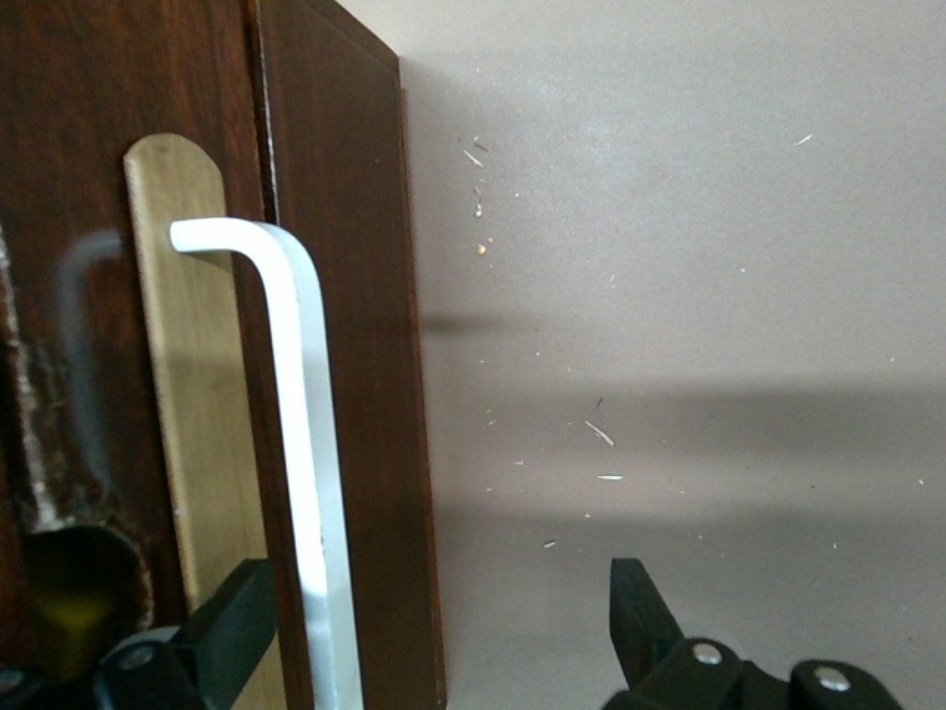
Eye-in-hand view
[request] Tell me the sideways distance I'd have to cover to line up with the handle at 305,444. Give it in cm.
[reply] 2.8 cm to the left
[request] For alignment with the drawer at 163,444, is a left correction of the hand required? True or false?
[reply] True
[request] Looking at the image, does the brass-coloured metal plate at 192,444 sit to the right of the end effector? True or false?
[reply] False
